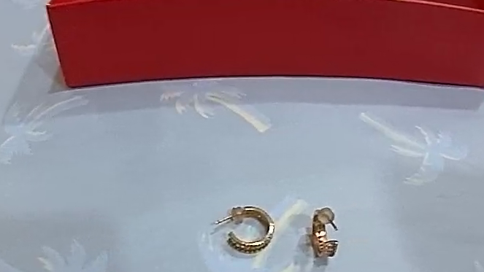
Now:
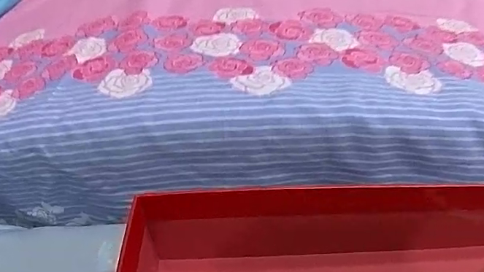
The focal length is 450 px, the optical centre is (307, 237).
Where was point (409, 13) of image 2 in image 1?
out of view
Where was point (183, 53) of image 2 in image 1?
out of view
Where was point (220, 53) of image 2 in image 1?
out of view
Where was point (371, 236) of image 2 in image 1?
out of view
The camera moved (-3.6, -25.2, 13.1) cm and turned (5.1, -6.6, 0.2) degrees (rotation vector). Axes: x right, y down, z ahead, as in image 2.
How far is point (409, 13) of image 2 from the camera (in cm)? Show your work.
In image 1: out of view, so can't triangulate
Estimated depth ~ 37.1 cm
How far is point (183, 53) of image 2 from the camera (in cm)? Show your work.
In image 1: out of view, so can't triangulate
Estimated depth ~ 30.0 cm
